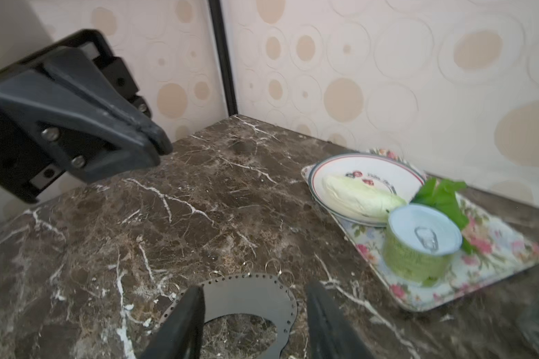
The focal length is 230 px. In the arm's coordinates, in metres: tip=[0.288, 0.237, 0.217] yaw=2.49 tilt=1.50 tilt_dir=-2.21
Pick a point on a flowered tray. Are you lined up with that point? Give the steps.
Flowered tray: at (507, 254)
Spot straight below the gripper: below the image
Offset right in the image ≈ 0.315 m
Offset up in the image ≈ 0.146 m
Image right, in the arm's axes = (cos(yaw), sin(yaw)) = (cos(2.49), sin(2.49)) = (-0.795, 0.606)
Image up, in the arm's axes = (-sin(yaw), cos(yaw)) = (-0.606, -0.795)
Move = offset right × image right + offset up × image up = 0.315 × (-0.795, 0.606) + 0.146 × (-0.606, -0.795) = (-0.339, 0.075) m
Target = tip + move = (0.288, 0.237) + (-0.339, 0.075) = (-0.051, 0.312) m
Length of the move = √((-0.339)² + 0.075²) = 0.347 m
Lined up (within 0.02 m)? 0.347 ≥ 0.02, so no
